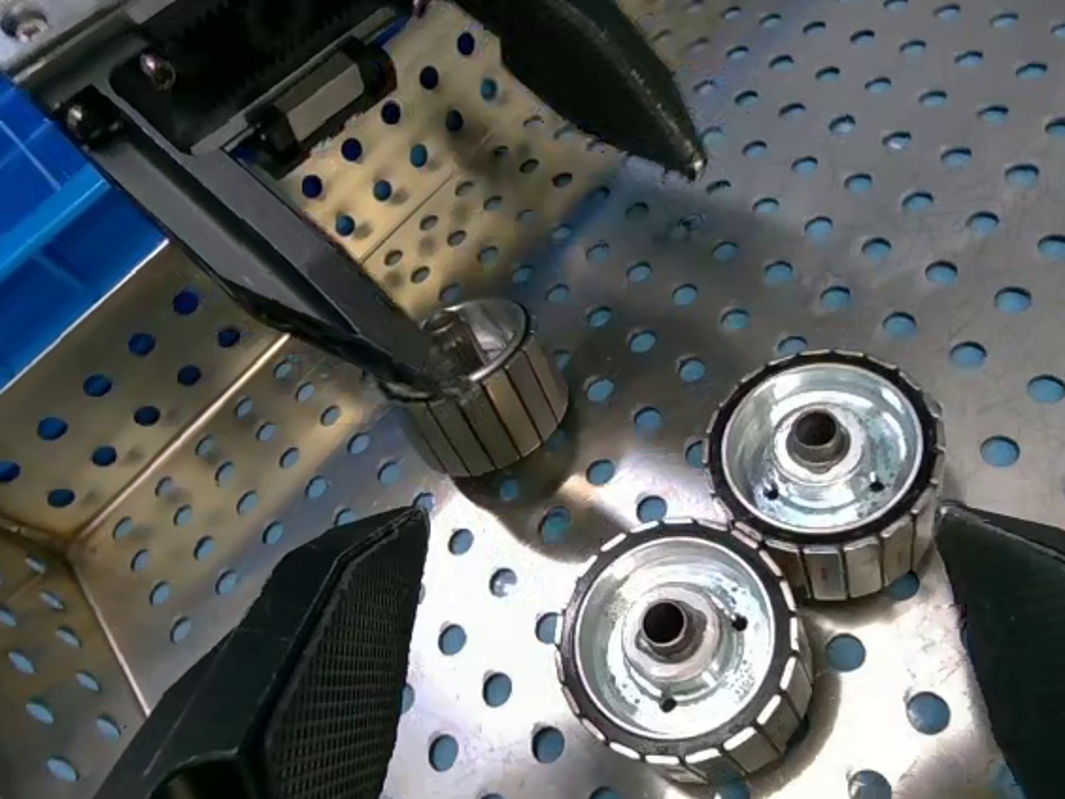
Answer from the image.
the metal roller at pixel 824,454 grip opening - 4.2 cm
